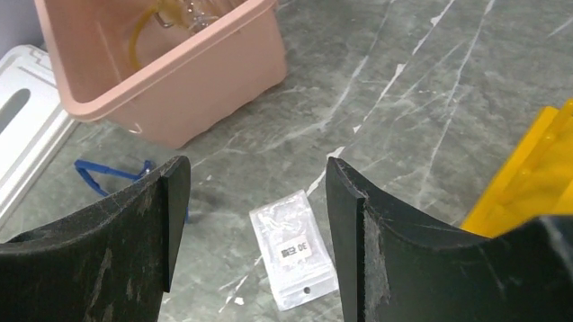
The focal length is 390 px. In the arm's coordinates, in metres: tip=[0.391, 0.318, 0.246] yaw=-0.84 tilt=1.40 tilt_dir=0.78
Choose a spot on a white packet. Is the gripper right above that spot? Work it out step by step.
White packet: pixel (293, 251)
Spot straight below the gripper: (337, 268)
Gap right in the picture: about -0.038 m
Gap up in the picture: about 0.016 m
Picture right, in the arm's axes = (cos(yaw), sin(yaw)) = (cos(-0.84), sin(-0.84)) = (0.667, -0.745)
Picture up, in the arm's axes = (-sin(yaw), cos(yaw)) = (0.745, 0.667)
Move = gap right * picture right + gap up * picture up = -0.038 * (0.667, -0.745) + 0.016 * (0.745, 0.667) = (-0.013, 0.039) m
Goal = tip + move = (0.391, 0.318) + (-0.013, 0.039) = (0.378, 0.357) m
Length of the move = sqrt((-0.013)^2 + 0.039^2) = 0.041 m
Lined up (within 0.02 m)? 0.041 >= 0.02, so no
